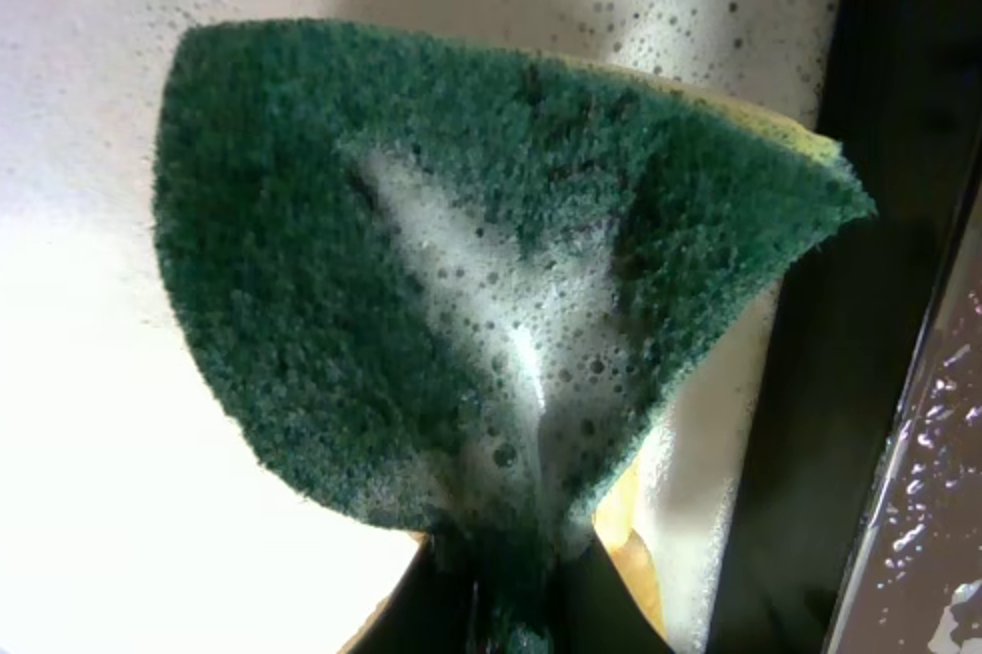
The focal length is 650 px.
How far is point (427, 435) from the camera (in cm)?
7.4
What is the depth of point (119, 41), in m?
0.10
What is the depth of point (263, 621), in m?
0.14
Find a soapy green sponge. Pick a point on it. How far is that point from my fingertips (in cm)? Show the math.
Where the fingertips would meet: at (509, 525), depth ≈ 9.5 cm
Soapy green sponge: at (475, 295), depth ≈ 7.3 cm
Forward = object depth − fingertip depth = 7.3 − 9.5 = -2.2 cm
Right of the fingertips ≈ -0.4 cm
Down from the fingertips ≈ -3.4 cm
Straight-line distance = √(forward² + right² + down²) = √((-2.2)² + (-0.4)² + (-3.4)²) = 4.1 cm
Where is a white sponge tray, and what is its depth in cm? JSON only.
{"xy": [39, 495], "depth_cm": 12.4}
